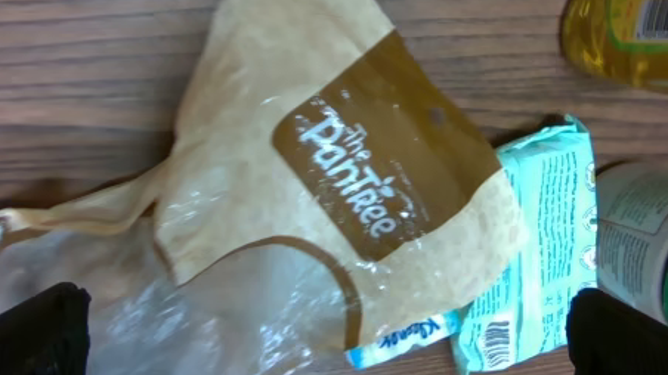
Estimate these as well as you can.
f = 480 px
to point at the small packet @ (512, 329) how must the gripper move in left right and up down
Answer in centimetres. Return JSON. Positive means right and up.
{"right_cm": 7.9, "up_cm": -10.1}
